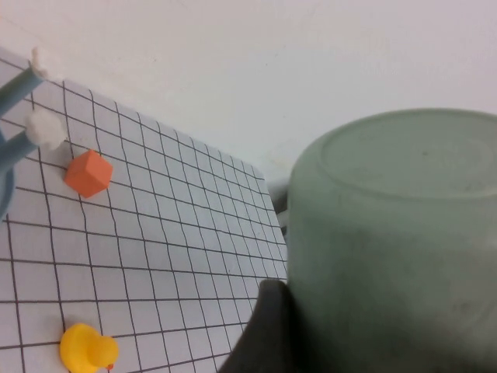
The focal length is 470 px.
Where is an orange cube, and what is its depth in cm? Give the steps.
Location: (88, 172)
Endpoints: (72, 160), (106, 188)
Size in the image = √((106 - 72)² + (188 - 160)²) = 44 px
True size ≈ 3.9 cm
Depth = focal length × true size / size in the image = 470 × 3.9 / 44 = 41.7 cm
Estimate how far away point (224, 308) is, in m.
0.568
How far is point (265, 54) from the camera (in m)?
0.545
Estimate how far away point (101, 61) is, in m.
0.499
